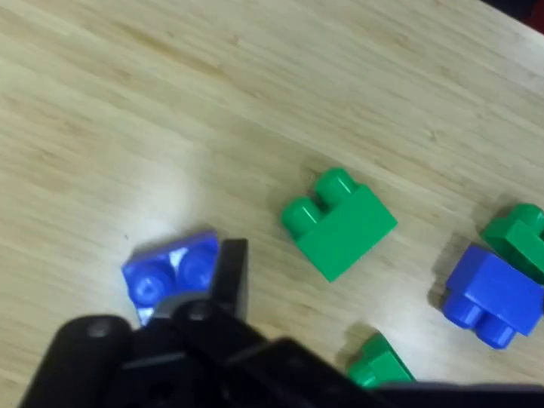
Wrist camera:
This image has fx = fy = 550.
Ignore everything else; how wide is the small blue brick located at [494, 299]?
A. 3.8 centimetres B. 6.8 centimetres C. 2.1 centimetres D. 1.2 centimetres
B.
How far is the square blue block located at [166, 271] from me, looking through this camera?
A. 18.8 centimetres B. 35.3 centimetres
B.
